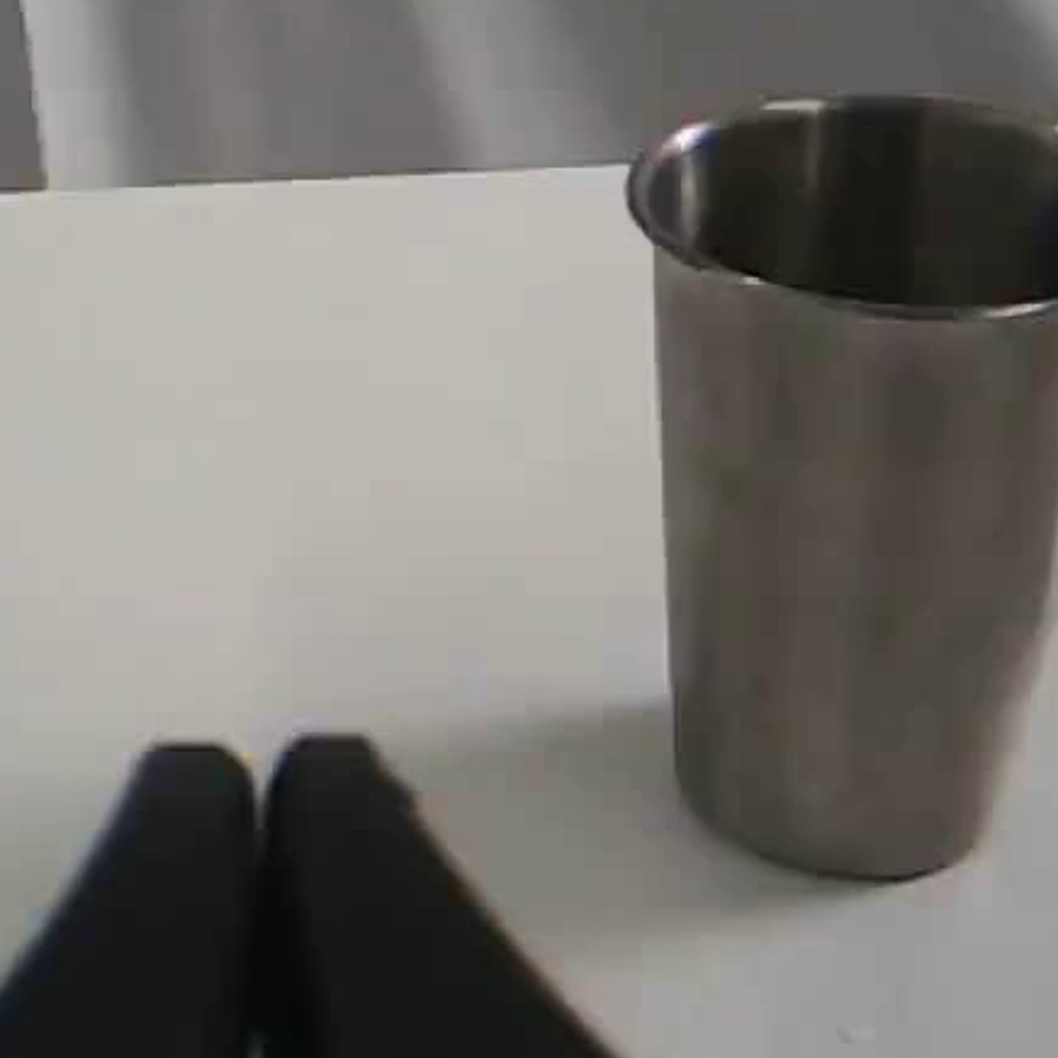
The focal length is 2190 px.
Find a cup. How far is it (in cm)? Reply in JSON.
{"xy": [896, 477], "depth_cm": 32.9}
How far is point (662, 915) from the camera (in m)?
0.370
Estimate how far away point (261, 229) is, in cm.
61.0
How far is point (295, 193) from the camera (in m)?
0.629
